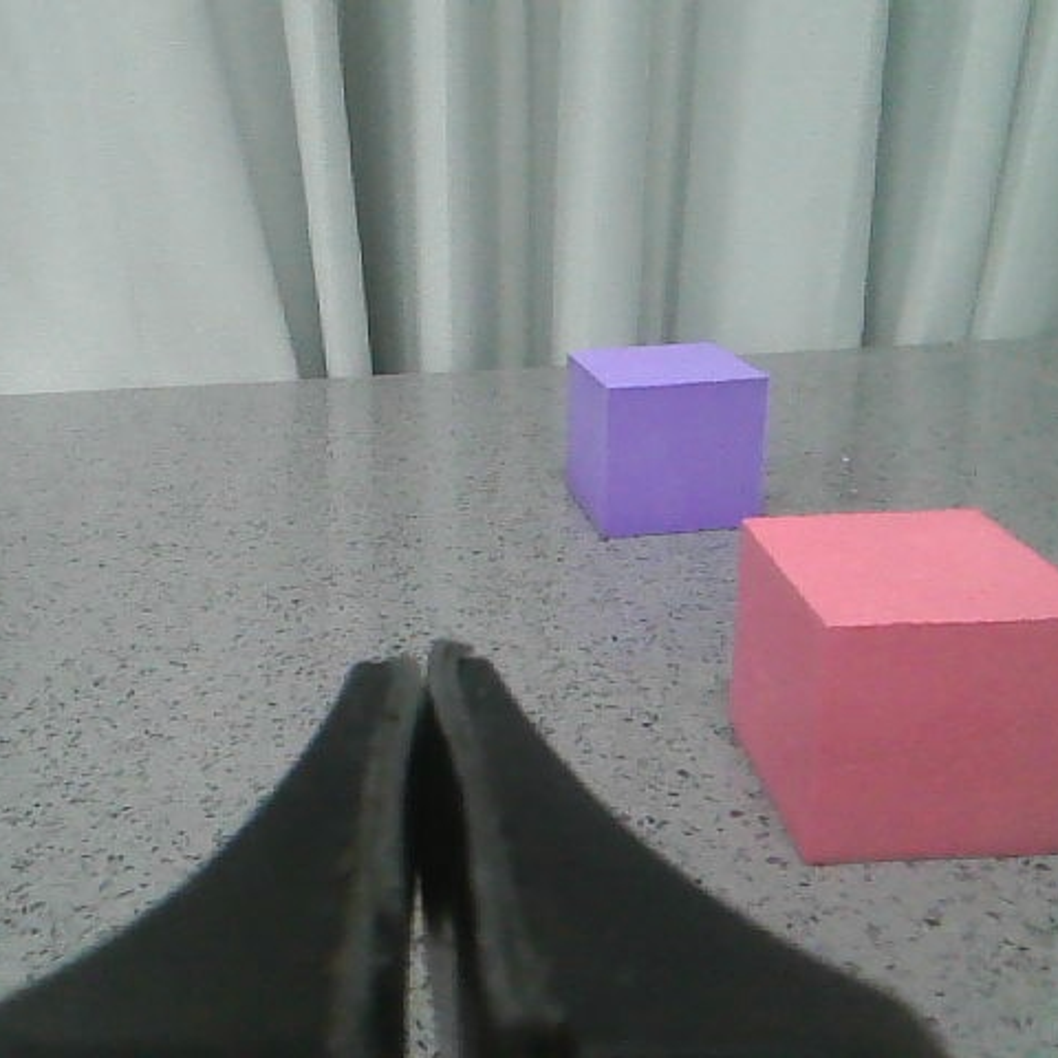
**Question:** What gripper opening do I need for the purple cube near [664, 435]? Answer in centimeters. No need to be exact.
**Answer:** 8 cm

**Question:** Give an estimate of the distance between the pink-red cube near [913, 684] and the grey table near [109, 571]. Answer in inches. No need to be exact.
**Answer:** 11 in

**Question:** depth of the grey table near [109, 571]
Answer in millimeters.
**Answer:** 402 mm

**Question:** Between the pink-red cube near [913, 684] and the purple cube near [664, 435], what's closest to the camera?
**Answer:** The pink-red cube

